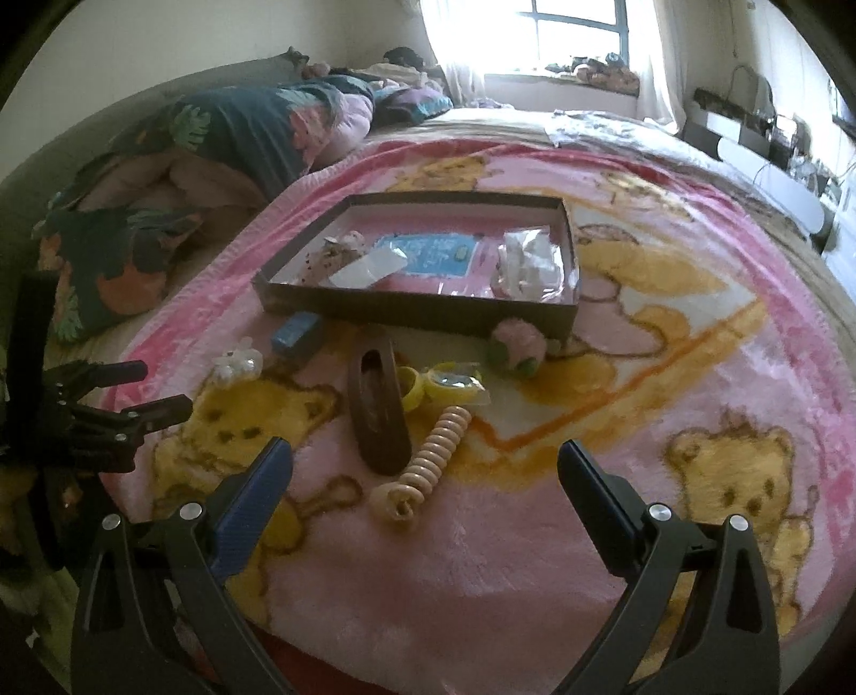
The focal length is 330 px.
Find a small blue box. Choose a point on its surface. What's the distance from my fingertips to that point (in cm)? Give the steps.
Where the fingertips would meet: at (427, 442), depth ~ 12.9 cm
Small blue box: at (298, 339), depth ~ 24.5 cm
Ahead = object depth - fingertip depth = 24.5 - 12.9 = 11.6 cm
Right of the fingertips ~ -10.0 cm
Down from the fingertips ~ -4.6 cm
Straight-line distance = sqrt(ahead**2 + right**2 + down**2) = sqrt(11.6**2 + (-10.0)**2 + (-4.6)**2) = 16.0 cm
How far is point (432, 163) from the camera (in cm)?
61.2
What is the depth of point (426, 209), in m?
0.42
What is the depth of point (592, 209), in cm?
40.6
